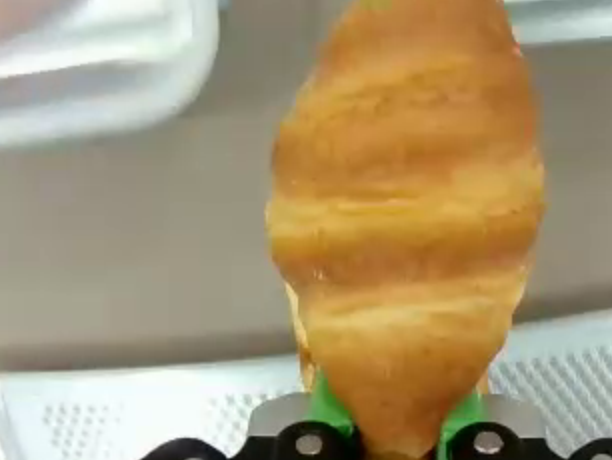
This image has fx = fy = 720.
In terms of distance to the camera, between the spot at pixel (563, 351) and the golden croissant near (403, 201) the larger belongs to the spot at pixel (563, 351).
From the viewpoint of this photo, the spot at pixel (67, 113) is 23 centimeters away.
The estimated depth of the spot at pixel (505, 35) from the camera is 11 centimeters.
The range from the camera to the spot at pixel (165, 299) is 33 centimeters.
